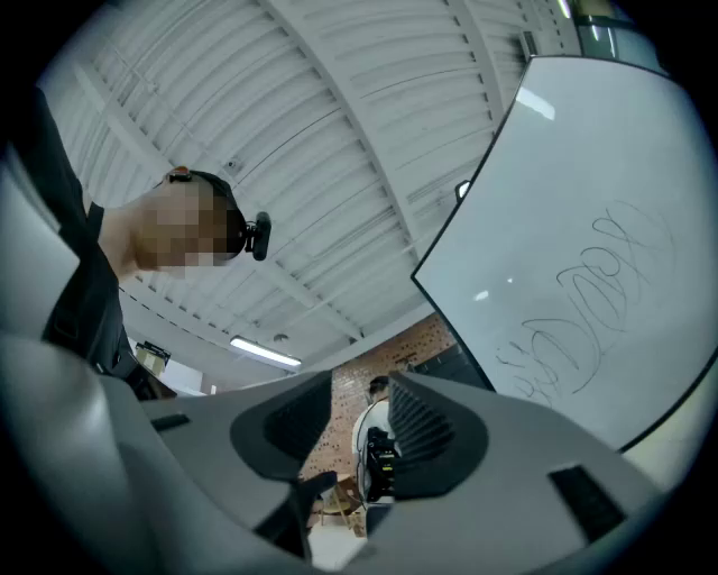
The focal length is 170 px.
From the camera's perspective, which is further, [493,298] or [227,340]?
[227,340]

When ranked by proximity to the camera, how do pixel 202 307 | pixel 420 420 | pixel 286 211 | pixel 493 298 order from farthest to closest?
pixel 202 307, pixel 286 211, pixel 493 298, pixel 420 420

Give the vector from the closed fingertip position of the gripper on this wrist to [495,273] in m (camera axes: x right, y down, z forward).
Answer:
(0.428, -0.092, 0.325)

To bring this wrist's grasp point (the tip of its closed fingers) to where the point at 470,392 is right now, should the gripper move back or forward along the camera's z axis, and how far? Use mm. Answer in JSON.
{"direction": "back", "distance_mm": 38}

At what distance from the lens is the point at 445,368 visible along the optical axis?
1532mm

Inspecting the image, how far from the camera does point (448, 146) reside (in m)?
1.432

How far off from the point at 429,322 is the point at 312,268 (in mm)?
2021

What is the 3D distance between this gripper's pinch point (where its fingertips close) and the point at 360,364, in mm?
3073

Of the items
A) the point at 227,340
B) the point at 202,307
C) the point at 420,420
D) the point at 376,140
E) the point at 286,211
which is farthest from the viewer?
the point at 227,340

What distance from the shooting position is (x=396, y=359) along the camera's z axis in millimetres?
2572

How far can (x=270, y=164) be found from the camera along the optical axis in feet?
3.958

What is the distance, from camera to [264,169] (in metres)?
1.212

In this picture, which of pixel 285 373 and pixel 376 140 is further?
pixel 285 373

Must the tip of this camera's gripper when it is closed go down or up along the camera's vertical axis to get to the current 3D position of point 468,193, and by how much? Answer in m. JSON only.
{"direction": "up", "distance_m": 0.403}

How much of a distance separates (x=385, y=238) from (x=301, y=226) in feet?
3.323

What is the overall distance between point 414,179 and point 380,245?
0.876 m

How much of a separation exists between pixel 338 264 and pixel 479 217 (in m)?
1.768

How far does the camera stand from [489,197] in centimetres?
45.0

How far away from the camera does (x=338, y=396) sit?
269.1 centimetres

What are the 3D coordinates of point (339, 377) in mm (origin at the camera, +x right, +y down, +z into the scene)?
(-330, 1707, 2916)

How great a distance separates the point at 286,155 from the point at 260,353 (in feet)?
8.068

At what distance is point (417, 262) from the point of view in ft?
7.618

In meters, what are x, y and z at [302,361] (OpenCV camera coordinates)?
(-1.213, 1.660, 3.478)

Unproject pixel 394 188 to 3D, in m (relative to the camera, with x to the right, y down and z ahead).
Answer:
(0.359, -0.947, 1.480)

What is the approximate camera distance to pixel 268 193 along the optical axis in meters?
1.368

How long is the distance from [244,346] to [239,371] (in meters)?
1.216

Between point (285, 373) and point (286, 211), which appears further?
point (285, 373)
